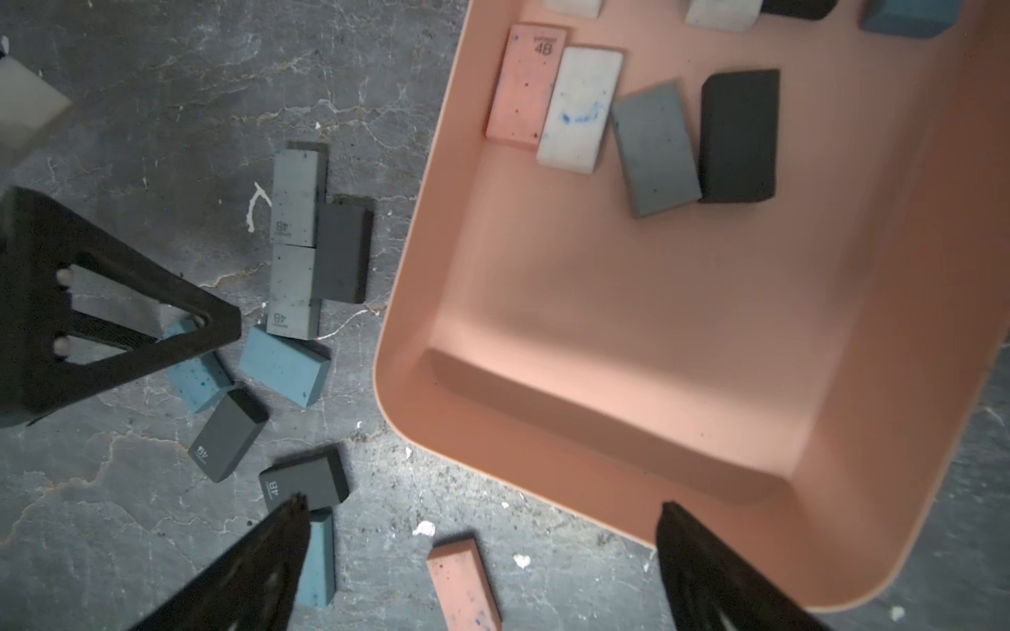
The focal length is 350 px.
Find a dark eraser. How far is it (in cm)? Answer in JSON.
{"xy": [738, 152], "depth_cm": 13.9}
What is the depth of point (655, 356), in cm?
16.0
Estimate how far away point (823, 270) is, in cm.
14.6
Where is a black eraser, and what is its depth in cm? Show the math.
Location: (313, 476)
Endpoints: (264, 496), (344, 474)
Span in pixels = sqrt((344 - 264)^2 + (496 - 474)^2) = 83 px
Real span: about 4.5 cm
Depth = focal length * real span / span in pixels = 350 * 4.5 / 83 = 19.0 cm
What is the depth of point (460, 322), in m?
0.175
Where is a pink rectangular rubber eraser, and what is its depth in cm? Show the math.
Location: (534, 47)
Endpoints: (499, 78), (552, 91)
Span in pixels = sqrt((552 - 499)^2 + (91 - 78)^2) = 55 px
Real span: about 2.4 cm
Depth = focal length * real span / span in pixels = 350 * 2.4 / 55 = 15.3 cm
